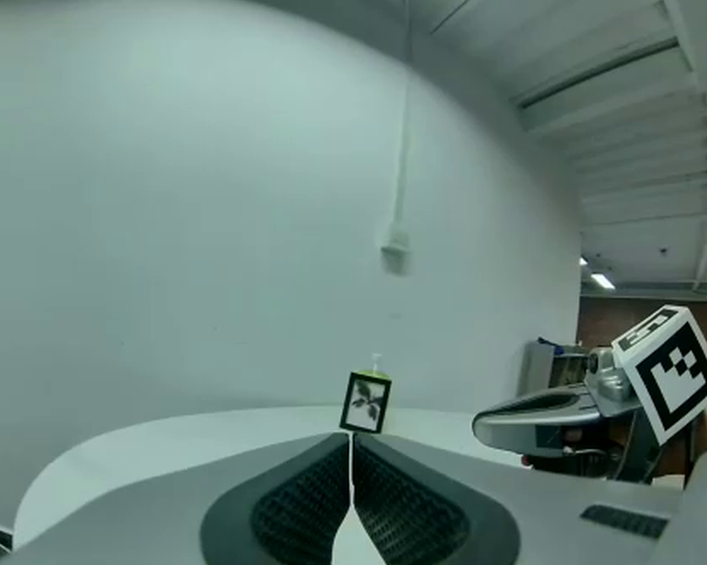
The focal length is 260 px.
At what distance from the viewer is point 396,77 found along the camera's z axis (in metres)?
0.990

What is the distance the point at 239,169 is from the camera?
0.699m

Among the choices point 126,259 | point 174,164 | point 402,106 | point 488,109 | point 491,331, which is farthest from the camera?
point 488,109

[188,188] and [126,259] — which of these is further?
[188,188]

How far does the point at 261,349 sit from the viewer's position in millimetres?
704

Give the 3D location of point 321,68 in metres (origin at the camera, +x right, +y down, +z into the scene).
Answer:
(-0.117, -0.814, 0.833)

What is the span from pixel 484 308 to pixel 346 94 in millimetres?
1088

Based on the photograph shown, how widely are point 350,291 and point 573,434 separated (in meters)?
0.728

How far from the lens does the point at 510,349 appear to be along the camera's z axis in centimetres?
124.8

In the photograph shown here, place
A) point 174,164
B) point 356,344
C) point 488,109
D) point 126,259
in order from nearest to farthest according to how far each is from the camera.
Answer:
1. point 126,259
2. point 174,164
3. point 356,344
4. point 488,109

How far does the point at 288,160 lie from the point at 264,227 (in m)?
0.232

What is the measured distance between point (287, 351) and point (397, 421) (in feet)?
1.341

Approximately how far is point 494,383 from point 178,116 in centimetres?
171.3

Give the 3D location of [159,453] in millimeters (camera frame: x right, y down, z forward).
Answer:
(-369, 318, 354)

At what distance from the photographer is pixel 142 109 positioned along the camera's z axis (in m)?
0.562

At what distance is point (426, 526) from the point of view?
55 millimetres

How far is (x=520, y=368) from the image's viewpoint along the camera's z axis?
51.18 inches

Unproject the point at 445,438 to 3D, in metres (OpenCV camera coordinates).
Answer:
(0.266, 0.440, 0.635)

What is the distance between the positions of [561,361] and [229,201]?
182.5 cm

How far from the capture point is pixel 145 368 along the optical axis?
0.553 metres

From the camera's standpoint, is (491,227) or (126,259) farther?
(491,227)

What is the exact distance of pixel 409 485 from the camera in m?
0.065
